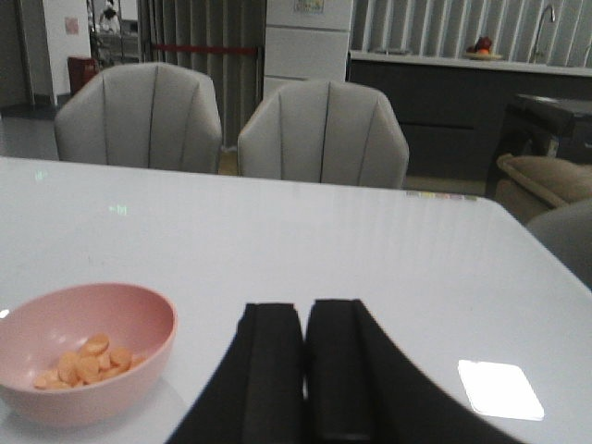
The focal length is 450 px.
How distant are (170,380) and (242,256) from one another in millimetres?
235

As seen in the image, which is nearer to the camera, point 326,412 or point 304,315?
point 326,412

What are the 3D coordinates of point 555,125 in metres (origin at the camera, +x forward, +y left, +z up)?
(1.654, -0.943, 0.310)

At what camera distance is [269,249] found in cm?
62.3

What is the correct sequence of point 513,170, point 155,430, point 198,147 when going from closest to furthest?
point 155,430 → point 198,147 → point 513,170

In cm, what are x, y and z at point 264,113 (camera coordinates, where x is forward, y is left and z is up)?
(126.5, 8.1, 27.3)

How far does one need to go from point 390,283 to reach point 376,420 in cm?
49.5

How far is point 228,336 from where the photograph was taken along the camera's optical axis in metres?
0.438

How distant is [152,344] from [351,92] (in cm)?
107.6

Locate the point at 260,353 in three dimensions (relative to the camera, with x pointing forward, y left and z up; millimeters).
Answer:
(89, 6, -28)

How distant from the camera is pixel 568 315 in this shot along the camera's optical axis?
1.696 ft

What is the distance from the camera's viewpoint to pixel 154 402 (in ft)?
1.165

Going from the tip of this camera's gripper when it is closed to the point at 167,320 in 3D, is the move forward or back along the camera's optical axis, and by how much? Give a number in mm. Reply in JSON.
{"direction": "forward", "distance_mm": 258}

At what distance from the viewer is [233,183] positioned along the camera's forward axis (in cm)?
88.7

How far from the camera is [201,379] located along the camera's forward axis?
1.251ft

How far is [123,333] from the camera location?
396 mm

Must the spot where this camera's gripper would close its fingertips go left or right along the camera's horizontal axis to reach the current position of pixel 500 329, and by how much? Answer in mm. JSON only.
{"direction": "right", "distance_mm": 215}

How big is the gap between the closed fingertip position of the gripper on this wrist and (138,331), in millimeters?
319

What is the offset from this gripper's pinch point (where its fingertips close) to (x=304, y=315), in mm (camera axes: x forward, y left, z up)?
(361, -9, -77)

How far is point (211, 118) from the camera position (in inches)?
50.47

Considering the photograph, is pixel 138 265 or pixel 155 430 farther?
pixel 138 265

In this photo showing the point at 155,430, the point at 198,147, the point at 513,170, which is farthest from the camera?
the point at 513,170

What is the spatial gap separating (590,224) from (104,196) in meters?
0.787

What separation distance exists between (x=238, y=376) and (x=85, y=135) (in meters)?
1.384

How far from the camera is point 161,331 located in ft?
1.249

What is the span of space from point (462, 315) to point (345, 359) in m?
0.455

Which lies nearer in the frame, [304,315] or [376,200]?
[304,315]
